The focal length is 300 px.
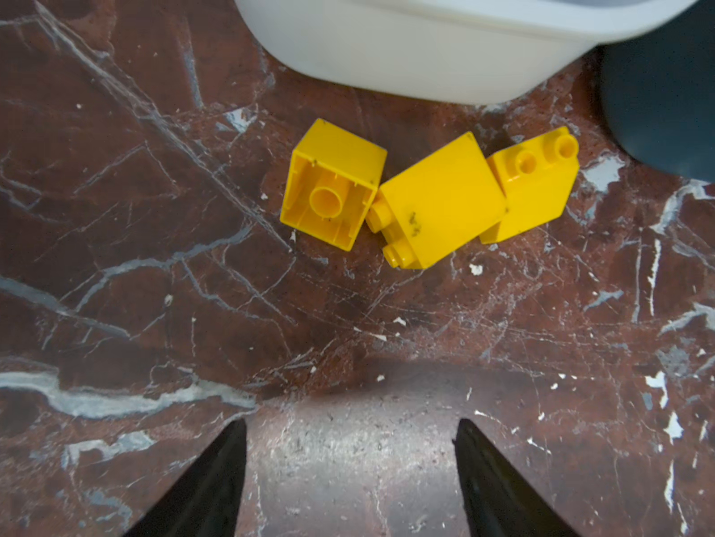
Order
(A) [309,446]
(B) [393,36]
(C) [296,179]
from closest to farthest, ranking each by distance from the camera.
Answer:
(B) [393,36], (C) [296,179], (A) [309,446]

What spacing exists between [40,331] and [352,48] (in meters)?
0.160

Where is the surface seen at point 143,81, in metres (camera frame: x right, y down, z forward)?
(-0.091, -0.074, 0.124)

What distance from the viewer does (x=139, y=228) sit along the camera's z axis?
0.408ft

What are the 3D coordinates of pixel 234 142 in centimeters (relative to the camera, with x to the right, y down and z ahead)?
(-5.3, -5.1, 12.9)

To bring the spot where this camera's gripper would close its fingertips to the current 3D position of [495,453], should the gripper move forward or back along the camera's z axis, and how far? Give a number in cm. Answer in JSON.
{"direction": "back", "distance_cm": 1.7}

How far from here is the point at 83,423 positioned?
12.2 cm

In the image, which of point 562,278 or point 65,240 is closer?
point 65,240

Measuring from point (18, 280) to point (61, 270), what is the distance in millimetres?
17

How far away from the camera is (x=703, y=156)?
0.402 ft

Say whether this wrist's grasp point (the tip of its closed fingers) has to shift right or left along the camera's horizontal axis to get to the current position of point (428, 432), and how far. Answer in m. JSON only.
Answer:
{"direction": "right", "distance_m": 0.036}

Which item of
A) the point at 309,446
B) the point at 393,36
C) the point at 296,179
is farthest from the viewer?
the point at 309,446

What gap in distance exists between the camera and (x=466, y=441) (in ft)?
0.282

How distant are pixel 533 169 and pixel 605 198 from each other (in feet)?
0.226

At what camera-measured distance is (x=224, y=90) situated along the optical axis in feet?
0.419

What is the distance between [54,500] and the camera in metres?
0.121

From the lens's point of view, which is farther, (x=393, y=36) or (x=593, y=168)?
(x=593, y=168)

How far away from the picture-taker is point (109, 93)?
122 mm

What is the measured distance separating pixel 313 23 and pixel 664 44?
129 mm

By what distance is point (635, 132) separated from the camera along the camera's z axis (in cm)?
13.4

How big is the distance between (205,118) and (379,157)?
77 mm

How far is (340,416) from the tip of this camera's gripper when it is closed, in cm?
4.2

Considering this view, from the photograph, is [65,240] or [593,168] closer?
[65,240]

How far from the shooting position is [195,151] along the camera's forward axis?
0.127 meters

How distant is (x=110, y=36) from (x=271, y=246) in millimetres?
106

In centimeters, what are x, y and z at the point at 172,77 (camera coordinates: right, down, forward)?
(-7.9, -7.6, 12.5)

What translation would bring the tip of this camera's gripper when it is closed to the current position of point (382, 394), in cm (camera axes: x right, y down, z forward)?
(1.4, 0.4, 4.2)
